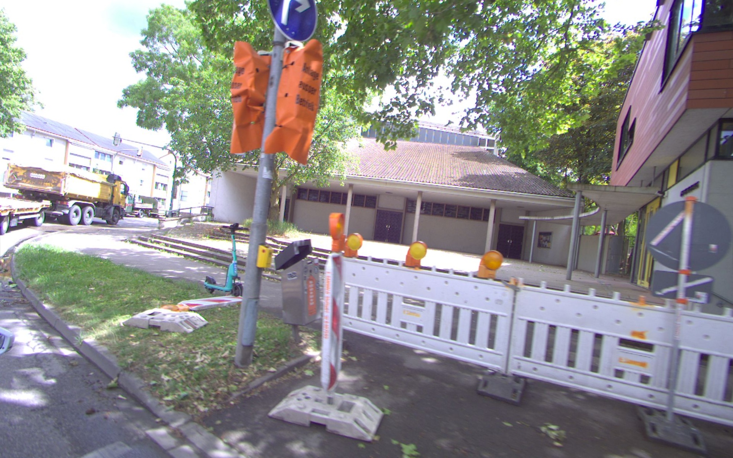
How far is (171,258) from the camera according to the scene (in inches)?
422

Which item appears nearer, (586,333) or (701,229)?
(701,229)

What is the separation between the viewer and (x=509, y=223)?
91.9 ft

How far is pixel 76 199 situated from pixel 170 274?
17.9m

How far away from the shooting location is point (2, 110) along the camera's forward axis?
36.2 metres

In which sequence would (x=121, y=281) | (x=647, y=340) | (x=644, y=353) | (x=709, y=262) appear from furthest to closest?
(x=121, y=281) → (x=644, y=353) → (x=647, y=340) → (x=709, y=262)

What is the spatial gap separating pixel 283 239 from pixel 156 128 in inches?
583

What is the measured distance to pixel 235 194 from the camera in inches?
1111

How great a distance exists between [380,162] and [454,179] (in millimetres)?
7448

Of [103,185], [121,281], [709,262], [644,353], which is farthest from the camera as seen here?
[103,185]

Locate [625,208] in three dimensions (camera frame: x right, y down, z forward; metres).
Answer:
(9.14, -1.04, 13.39)

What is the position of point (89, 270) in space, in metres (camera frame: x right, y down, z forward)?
(-5.20, 0.56, 7.04)

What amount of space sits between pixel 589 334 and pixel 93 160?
218 feet

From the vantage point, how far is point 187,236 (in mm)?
15466

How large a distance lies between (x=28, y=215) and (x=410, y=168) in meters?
22.7

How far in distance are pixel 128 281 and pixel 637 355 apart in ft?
27.1

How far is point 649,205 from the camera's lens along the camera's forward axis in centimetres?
1206

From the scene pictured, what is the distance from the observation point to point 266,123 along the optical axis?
11.5 ft

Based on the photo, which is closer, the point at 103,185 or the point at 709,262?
the point at 709,262

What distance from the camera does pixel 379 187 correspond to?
2545 centimetres

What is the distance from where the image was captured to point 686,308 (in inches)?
127

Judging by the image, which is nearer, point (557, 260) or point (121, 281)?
point (121, 281)

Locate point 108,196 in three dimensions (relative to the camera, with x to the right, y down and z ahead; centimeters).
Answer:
(-1619, -256, 2354)
